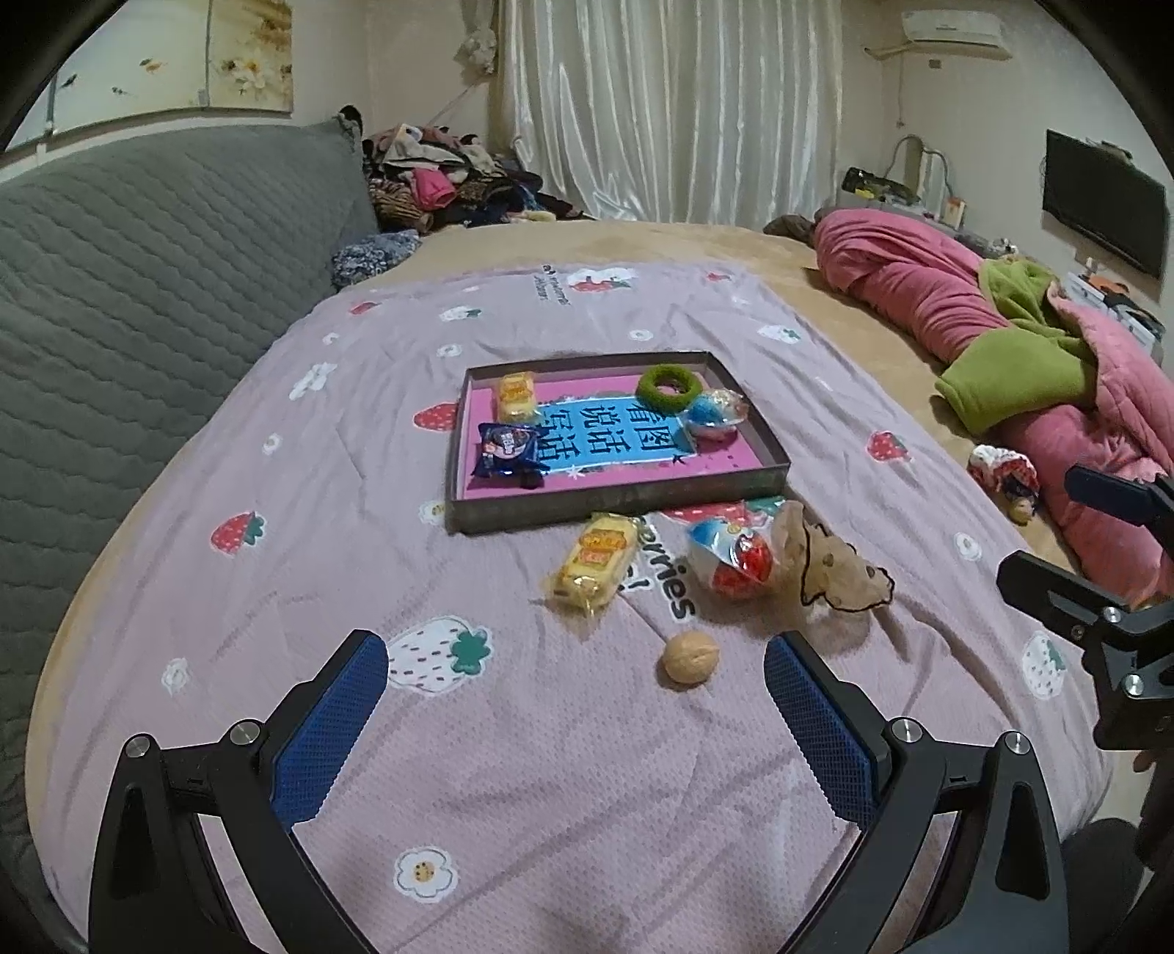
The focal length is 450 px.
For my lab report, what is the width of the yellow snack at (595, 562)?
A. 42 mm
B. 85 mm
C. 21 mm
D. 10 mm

A

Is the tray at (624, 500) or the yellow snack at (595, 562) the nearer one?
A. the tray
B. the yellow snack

B

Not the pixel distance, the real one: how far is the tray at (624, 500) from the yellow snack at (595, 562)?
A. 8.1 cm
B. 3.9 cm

A

